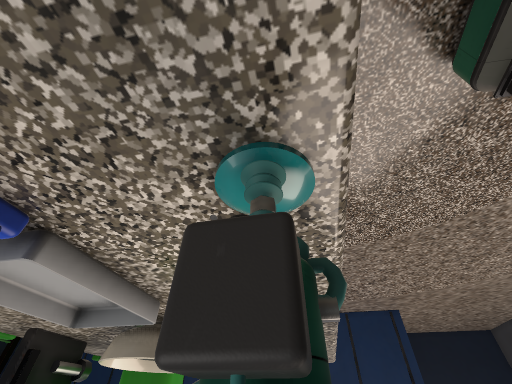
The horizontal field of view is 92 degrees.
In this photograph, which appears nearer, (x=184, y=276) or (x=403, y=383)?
(x=184, y=276)

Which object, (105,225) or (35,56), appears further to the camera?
(105,225)

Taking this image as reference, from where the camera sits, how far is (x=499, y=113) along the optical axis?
100.2cm

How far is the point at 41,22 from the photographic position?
0.100m

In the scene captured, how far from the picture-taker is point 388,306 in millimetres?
2832

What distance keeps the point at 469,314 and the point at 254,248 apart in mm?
4212

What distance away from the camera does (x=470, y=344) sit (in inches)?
137.71

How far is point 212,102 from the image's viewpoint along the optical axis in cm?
12.5

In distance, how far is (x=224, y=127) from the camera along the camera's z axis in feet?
0.445

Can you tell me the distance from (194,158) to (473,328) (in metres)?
4.981

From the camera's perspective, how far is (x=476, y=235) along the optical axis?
168.6 centimetres

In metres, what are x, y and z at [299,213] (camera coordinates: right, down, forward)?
(0.034, 0.017, 0.194)

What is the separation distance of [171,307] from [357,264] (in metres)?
2.236

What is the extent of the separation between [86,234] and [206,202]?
0.407 ft

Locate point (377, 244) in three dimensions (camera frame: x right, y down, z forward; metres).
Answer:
(0.882, 0.381, 1.794)

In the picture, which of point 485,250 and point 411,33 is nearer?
point 411,33

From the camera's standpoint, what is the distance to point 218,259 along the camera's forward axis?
6.1 centimetres

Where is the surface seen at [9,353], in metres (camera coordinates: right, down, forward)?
(-2.763, 1.810, 2.769)

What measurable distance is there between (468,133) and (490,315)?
328.8 centimetres

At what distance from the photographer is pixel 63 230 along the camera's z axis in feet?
0.712

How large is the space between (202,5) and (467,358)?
5024 millimetres

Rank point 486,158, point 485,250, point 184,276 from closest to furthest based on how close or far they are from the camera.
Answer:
point 184,276 → point 486,158 → point 485,250

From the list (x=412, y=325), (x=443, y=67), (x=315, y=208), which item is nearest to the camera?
(x=315, y=208)
